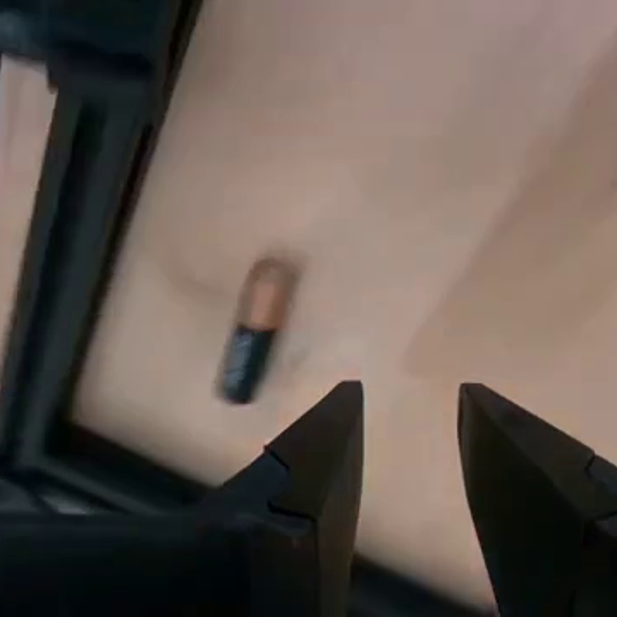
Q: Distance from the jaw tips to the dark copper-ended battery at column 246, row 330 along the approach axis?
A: about 7.2 centimetres
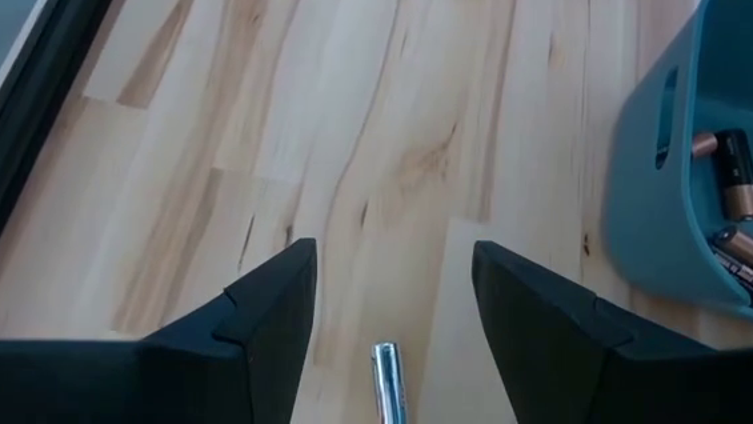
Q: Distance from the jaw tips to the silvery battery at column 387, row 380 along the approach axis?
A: about 6.2 centimetres
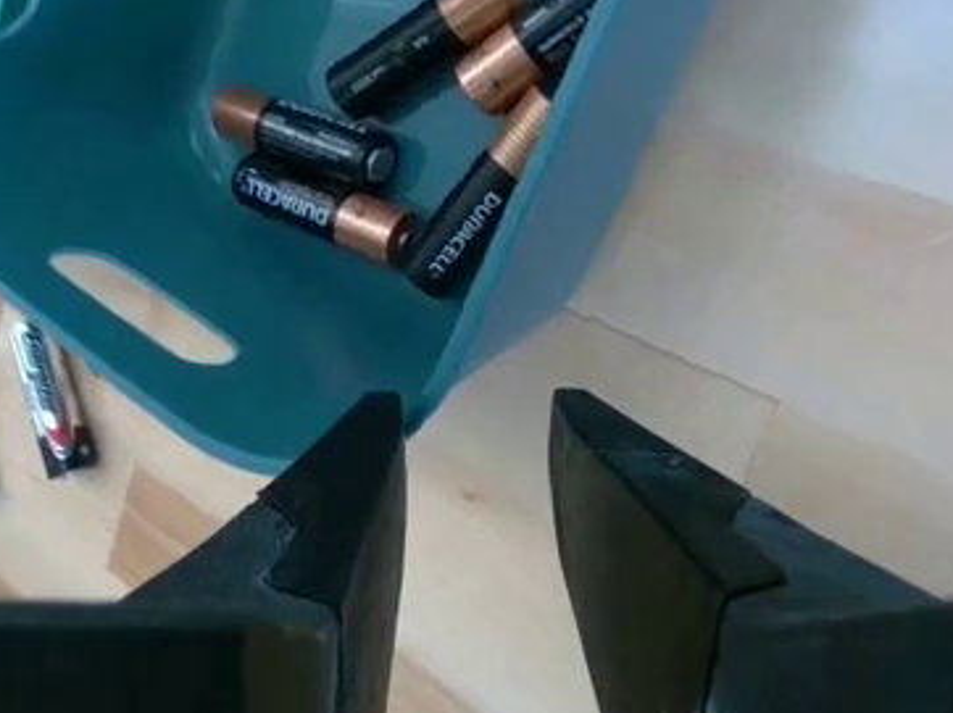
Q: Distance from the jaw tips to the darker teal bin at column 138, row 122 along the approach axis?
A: about 12.0 centimetres
